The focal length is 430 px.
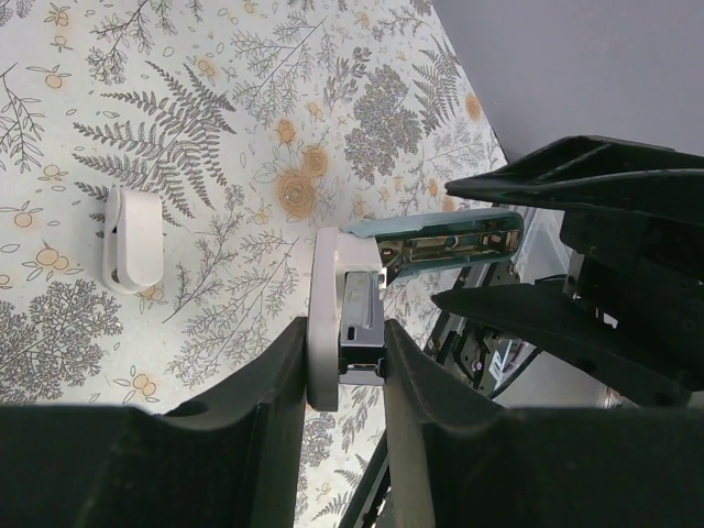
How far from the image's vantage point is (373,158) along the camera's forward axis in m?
0.460

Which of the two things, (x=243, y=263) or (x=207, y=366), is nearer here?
(x=207, y=366)

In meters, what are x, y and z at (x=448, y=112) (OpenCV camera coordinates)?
(0.126, -0.211, 0.573)

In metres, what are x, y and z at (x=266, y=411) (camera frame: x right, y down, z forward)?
(-0.015, 0.024, 0.071)

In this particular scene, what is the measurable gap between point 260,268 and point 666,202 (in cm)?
27.4

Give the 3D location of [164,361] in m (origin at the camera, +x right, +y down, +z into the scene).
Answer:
(-0.131, 0.063, 0.293)

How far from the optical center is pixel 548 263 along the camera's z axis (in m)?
0.766

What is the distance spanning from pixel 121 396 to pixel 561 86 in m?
0.684

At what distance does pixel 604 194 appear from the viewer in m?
0.178

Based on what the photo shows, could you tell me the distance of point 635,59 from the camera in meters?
0.568

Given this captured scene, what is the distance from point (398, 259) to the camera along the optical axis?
0.691ft

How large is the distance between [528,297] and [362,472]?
0.269 metres

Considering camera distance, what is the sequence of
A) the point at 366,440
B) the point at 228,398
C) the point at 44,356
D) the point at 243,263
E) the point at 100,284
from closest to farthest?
1. the point at 228,398
2. the point at 44,356
3. the point at 100,284
4. the point at 243,263
5. the point at 366,440

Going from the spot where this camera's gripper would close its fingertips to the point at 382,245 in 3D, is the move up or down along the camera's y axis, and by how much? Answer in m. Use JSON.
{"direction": "up", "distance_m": 0.030}

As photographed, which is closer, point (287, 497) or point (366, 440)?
point (287, 497)

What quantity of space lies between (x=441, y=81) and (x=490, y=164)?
149 mm

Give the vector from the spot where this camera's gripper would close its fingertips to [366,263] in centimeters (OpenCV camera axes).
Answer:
(0.9, -2.1, 1.6)

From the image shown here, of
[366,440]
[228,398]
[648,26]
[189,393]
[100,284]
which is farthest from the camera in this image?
[648,26]

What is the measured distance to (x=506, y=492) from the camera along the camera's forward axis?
35 mm

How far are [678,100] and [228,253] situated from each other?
636 mm

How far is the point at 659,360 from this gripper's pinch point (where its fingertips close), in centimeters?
15.0

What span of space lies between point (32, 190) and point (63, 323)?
0.263ft

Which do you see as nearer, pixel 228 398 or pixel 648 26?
pixel 228 398

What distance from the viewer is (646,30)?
21.19 inches

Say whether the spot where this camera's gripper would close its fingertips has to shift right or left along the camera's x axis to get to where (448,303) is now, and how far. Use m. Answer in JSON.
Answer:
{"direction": "right", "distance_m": 0.054}

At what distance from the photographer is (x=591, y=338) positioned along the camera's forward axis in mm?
204

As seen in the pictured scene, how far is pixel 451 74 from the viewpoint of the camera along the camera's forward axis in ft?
1.920
